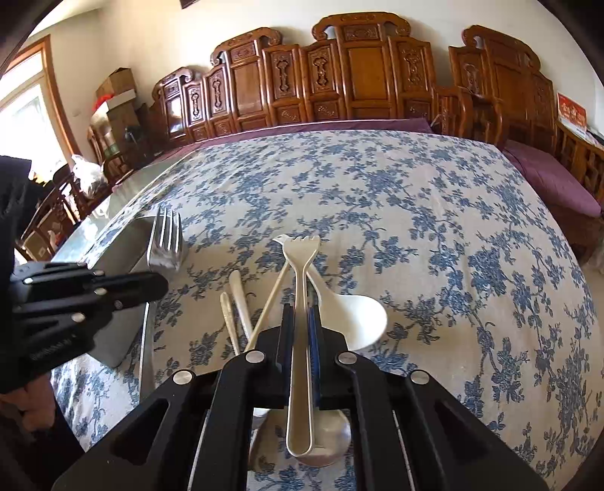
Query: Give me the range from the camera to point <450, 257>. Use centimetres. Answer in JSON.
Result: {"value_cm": 20.9}
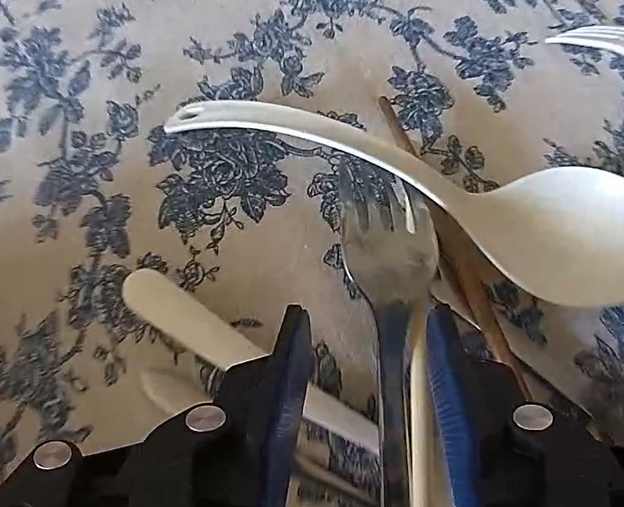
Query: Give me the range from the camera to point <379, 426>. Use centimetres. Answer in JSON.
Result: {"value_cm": 13.6}
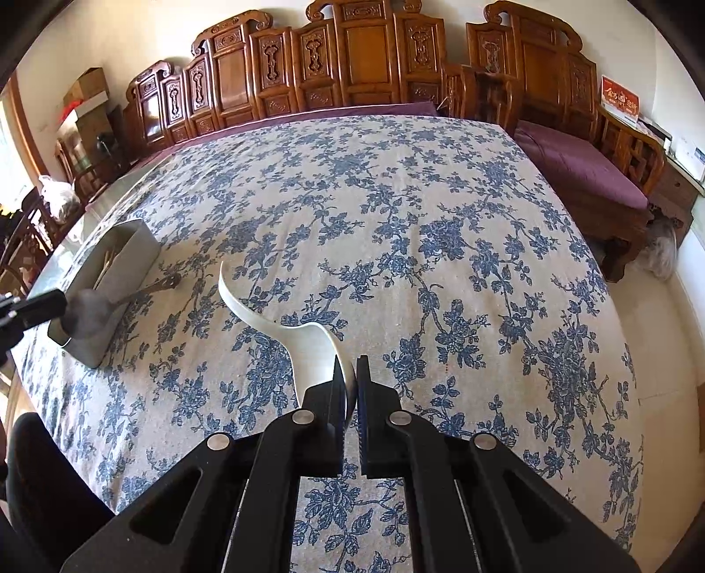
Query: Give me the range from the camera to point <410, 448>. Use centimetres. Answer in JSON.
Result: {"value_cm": 6.5}
